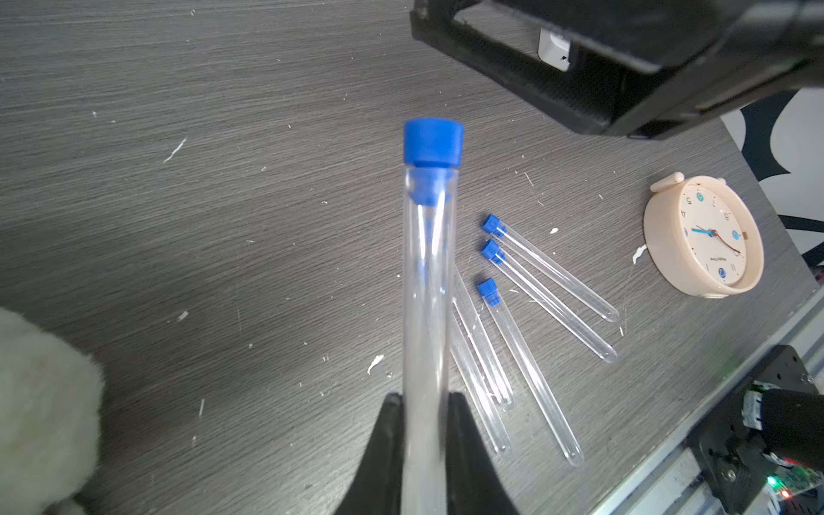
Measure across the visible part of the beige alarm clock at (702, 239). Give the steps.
True size ~ 12.2 cm
Edges: (688, 179), (717, 297)
Size in the image = sqrt((717 - 688)**2 + (297 - 179)**2) = 122 px
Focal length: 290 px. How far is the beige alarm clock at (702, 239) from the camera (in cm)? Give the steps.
Depth = focal length * true size / size in the image = 290 * 12.2 / 122 = 29.0 cm
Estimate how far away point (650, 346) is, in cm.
29.1
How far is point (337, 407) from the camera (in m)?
0.20
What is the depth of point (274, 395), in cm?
19.5
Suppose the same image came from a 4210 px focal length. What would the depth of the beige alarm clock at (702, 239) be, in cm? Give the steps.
Depth = focal length * true size / size in the image = 4210 * 12.2 / 122 = 421.0 cm
